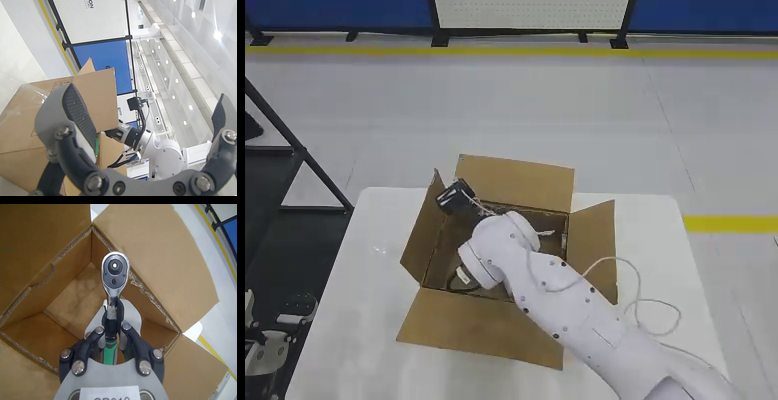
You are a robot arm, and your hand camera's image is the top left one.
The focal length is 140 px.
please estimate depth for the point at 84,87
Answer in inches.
Roughly 16.1 inches from the viewpoint.

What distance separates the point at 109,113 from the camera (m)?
0.328 meters or so.

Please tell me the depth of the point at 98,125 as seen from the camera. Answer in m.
I'd estimate 0.312 meters.

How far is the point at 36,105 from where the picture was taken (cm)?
39.3 centimeters, roughly.

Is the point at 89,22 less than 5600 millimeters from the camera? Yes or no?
yes

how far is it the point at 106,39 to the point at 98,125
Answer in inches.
Around 99.6 inches.

